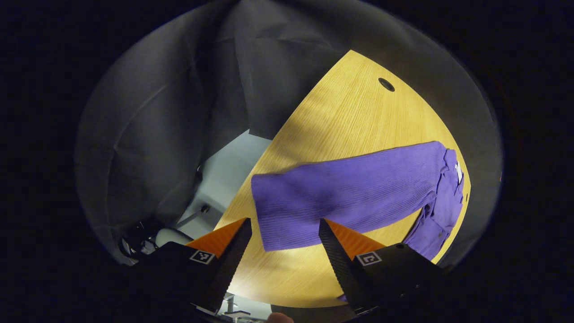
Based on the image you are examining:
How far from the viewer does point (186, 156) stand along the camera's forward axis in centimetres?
46.1

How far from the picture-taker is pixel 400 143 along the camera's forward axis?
23.8 cm

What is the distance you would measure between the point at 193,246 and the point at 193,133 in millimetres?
515

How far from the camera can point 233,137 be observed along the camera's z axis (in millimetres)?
754

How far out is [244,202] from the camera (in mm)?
161

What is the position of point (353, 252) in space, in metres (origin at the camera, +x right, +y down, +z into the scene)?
(0.048, 0.072, 0.077)

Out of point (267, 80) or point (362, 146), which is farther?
point (267, 80)

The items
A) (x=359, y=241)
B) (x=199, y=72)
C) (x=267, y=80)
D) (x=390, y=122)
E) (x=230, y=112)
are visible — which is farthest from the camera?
(x=230, y=112)

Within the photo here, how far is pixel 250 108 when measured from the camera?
2.024ft

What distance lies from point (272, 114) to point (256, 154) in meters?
0.302

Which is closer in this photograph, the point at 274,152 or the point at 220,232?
the point at 220,232

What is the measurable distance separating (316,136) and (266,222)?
14.8 centimetres

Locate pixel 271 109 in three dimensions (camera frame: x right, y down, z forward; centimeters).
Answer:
(-6.8, -28.2, 60.9)

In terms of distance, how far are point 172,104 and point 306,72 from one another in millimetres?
462

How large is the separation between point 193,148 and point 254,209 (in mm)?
489

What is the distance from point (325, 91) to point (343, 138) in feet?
0.364

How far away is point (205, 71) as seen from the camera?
13.08 inches

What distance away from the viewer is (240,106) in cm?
59.5

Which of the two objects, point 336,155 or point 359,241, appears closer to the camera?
point 359,241

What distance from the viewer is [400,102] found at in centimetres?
27.6

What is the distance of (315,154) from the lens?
0.194 m

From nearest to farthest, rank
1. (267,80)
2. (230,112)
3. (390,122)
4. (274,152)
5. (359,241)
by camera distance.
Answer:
(359,241) → (274,152) → (390,122) → (267,80) → (230,112)

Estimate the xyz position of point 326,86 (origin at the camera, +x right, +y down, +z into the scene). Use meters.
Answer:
(0.075, -0.170, 0.231)
